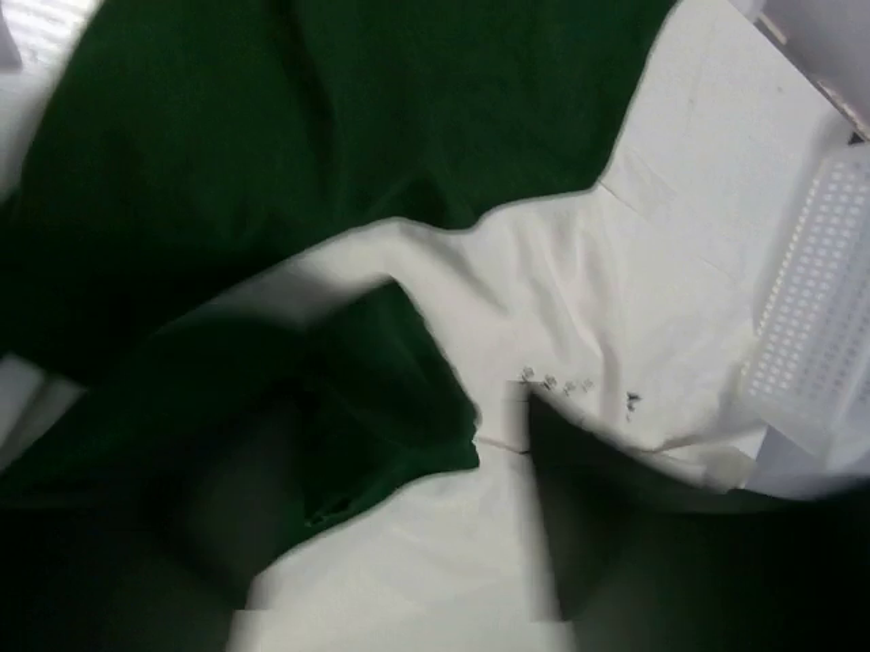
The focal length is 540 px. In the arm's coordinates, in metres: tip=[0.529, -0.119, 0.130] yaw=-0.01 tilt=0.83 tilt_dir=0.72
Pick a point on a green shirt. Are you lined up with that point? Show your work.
Green shirt: at (245, 177)
Where the gripper would land if it went straight down: (260, 304)
Error right in the picture ≈ -0.005 m
Error up in the picture ≈ 0.052 m
Picture right, in the arm's axes = (cos(yaw), sin(yaw)) = (cos(-0.01), sin(-0.01)) = (1.000, -0.010)
Picture up, in the arm's axes = (-sin(yaw), cos(yaw)) = (0.010, 1.000)
Move = error right × picture right + error up × picture up = -0.005 × (1.000, -0.010) + 0.052 × (0.010, 1.000) = (-0.004, 0.052) m
Target = tip + move = (0.529, -0.119) + (-0.004, 0.052) = (0.525, -0.067) m
Length of the move = √((-0.004)² + 0.052²) = 0.052 m
Lined up (within 0.02 m)? 0.052 ≥ 0.02, so no
